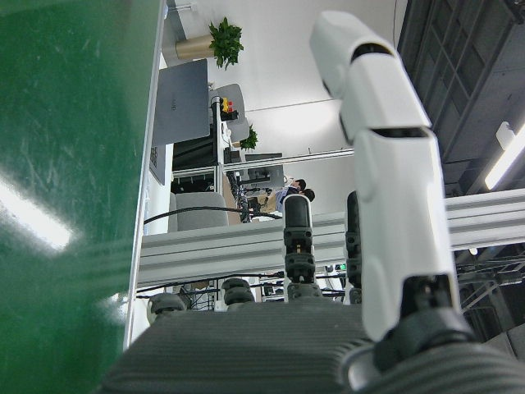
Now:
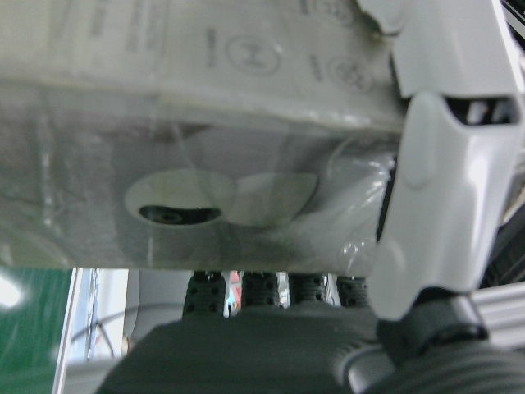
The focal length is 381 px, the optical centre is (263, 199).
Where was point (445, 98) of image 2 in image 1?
moved
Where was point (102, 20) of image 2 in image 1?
out of view
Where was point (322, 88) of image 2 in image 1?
out of view
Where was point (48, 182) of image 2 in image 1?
out of view
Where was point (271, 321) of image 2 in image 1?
on the gripper
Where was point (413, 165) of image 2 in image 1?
moved
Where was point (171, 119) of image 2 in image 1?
out of view
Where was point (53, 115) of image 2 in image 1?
out of view
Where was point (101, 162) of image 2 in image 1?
out of view
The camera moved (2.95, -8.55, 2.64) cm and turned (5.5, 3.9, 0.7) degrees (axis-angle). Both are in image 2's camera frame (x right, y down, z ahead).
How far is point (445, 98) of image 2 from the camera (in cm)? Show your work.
Same point in image 1: it moved, so can't triangulate
Estimated depth ≈ 7.7 cm
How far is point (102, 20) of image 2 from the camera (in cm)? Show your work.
Same point in image 1: out of view, so can't triangulate
Estimated depth ≈ 8.5 cm
